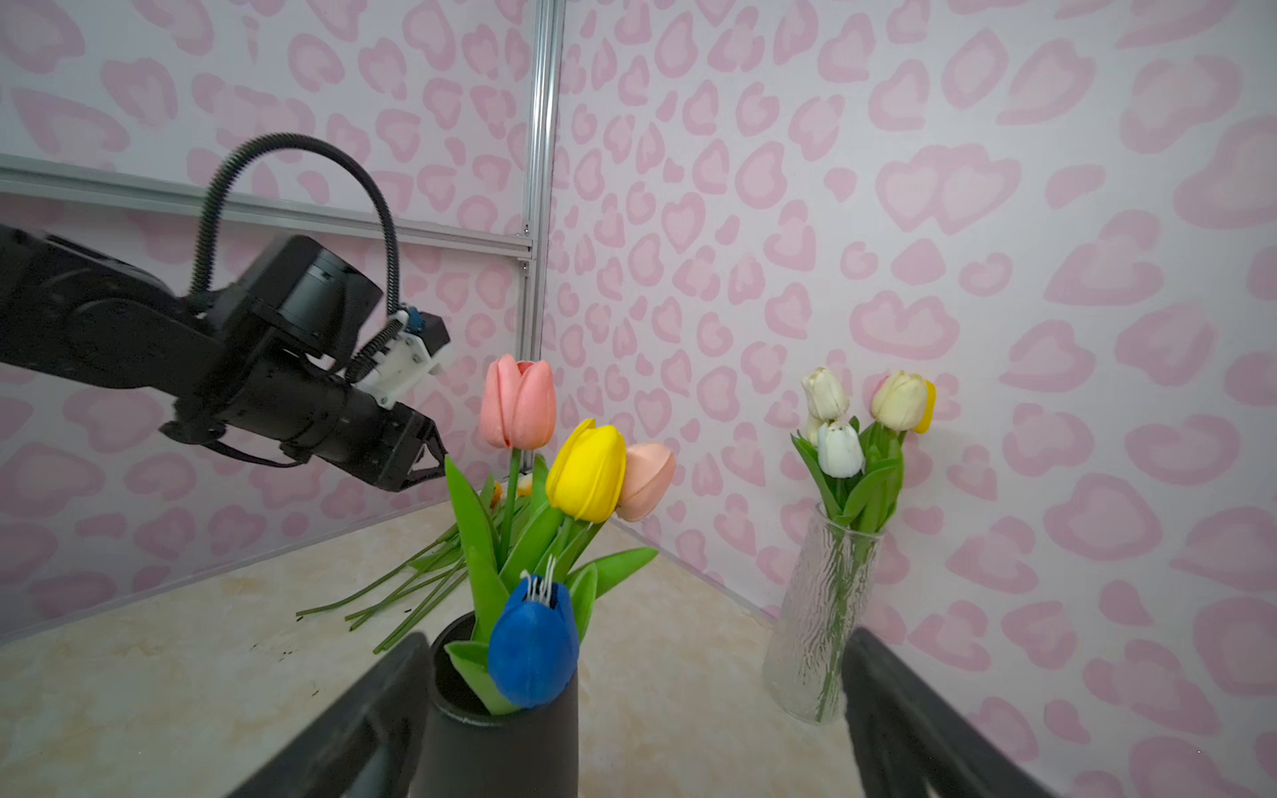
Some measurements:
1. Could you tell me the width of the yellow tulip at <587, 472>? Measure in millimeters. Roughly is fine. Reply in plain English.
Looks like 33 millimeters.
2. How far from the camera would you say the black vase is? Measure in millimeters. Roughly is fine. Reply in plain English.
Around 189 millimeters.
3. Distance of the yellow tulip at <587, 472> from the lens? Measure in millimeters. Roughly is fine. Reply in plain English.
Looks like 204 millimeters.
